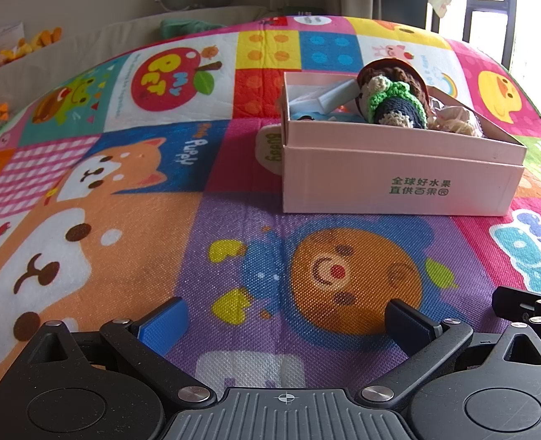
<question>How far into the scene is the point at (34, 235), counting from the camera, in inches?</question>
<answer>Its depth is about 8.2 inches.</answer>
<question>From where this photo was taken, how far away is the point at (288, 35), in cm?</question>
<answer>It's about 45.3 centimetres away.</answer>
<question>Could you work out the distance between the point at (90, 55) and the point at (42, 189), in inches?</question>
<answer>Best guess: 39.5 inches.</answer>
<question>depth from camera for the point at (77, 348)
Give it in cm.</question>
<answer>7.1 centimetres, roughly.</answer>
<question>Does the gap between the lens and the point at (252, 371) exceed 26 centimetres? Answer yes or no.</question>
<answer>no</answer>
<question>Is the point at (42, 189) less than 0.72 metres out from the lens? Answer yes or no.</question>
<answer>yes</answer>
